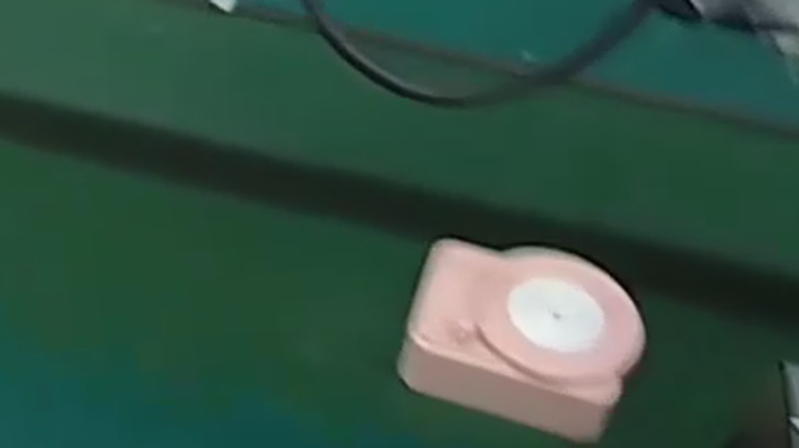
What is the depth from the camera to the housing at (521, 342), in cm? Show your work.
Opposite edges: (412, 298), (637, 367)
Real span parallel to the image plane ≈ 14.7 cm
Span in the image = √((637 − 412)² + (367 − 298)²) = 235 px
Focal length ≈ 1120 px
Depth = focal length × real span / span in the image = 1120 × 14.7 / 235 = 70.1 cm
